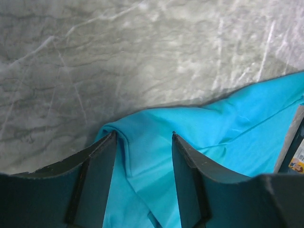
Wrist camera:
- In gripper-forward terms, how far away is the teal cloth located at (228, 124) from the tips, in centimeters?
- 8.0 centimeters
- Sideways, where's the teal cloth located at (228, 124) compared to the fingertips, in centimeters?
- right: 11.5 centimeters
